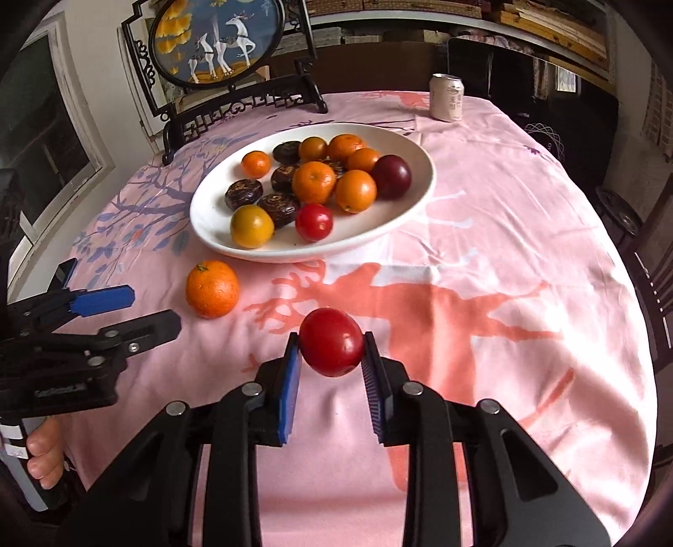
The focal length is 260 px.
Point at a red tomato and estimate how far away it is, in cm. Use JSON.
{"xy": [331, 348], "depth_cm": 10.3}
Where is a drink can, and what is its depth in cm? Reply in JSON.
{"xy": [446, 97], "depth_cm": 34.7}
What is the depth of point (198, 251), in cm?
23.9
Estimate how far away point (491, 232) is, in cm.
19.9
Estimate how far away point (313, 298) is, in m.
0.187
